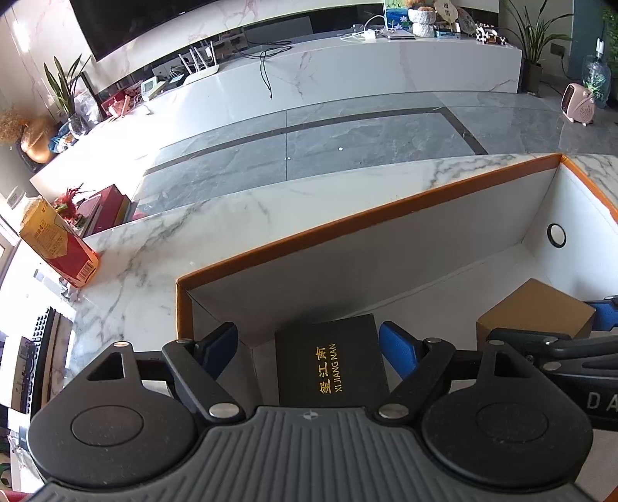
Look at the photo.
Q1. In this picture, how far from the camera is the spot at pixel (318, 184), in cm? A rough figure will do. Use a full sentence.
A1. The spot at pixel (318, 184) sits 35 cm from the camera.

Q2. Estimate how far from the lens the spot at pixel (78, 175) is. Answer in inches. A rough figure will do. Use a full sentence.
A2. Looking through the camera, the spot at pixel (78, 175) is about 55 in away.

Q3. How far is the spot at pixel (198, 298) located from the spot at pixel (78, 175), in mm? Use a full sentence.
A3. The actual distance between the spot at pixel (198, 298) and the spot at pixel (78, 175) is close to 1993 mm.

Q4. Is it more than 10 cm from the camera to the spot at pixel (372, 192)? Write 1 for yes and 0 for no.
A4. 1

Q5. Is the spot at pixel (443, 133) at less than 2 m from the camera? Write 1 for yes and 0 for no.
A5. 1

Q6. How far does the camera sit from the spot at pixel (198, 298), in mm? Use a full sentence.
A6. The spot at pixel (198, 298) has a depth from the camera of 160 mm.

